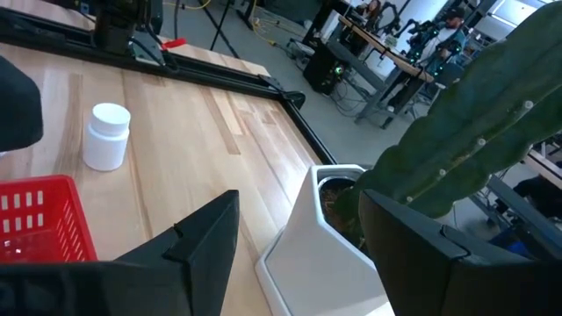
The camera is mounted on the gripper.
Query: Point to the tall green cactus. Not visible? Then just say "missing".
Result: <475, 123>
